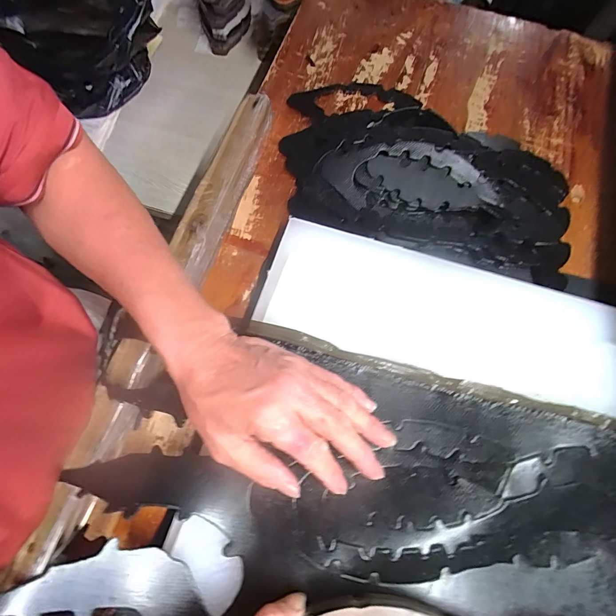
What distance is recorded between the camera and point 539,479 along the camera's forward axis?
254mm

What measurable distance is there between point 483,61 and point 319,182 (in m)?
0.308

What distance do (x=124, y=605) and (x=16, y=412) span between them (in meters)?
0.144

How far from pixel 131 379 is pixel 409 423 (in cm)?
24.4

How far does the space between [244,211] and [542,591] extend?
41.9 centimetres

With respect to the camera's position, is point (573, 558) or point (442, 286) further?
point (442, 286)

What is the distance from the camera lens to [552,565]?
0.253 m

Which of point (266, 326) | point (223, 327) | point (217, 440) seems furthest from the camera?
point (266, 326)

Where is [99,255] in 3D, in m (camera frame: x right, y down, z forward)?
(-0.162, -0.041, 0.272)

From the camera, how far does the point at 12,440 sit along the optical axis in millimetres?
228

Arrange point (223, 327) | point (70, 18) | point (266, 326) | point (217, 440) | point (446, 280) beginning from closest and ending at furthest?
point (217, 440) → point (223, 327) → point (266, 326) → point (446, 280) → point (70, 18)

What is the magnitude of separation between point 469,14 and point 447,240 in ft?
1.323

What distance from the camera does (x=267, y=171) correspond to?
0.414 metres

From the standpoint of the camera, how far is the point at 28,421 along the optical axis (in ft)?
0.785

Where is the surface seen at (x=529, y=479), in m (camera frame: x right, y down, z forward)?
(0.160, 0.124, 0.253)

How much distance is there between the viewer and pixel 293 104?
0.451 meters

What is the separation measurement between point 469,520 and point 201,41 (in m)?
0.953

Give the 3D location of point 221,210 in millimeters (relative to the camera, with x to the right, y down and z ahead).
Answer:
(-94, -106, 381)

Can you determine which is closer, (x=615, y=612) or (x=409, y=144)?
(x=615, y=612)

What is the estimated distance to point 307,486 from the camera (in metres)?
0.265

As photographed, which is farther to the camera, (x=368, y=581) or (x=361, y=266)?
(x=361, y=266)

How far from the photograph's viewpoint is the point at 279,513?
10.16 inches

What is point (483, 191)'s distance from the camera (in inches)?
14.96
